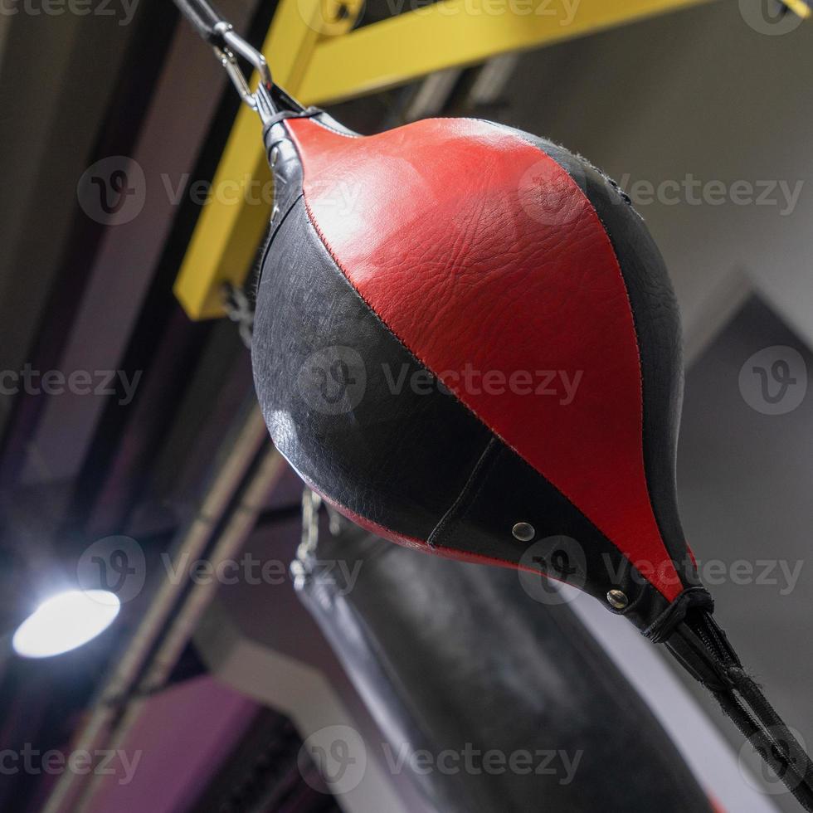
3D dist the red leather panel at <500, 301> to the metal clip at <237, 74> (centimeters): 24.4
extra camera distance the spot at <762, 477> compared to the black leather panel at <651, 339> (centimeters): 79.8
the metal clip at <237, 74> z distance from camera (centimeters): 67.8
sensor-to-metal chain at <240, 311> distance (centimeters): 106.8
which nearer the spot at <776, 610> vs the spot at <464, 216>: spot at <464, 216>
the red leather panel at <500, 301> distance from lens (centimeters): 52.5
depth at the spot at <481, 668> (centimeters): 92.9
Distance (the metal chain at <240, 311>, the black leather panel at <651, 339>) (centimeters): 58.3
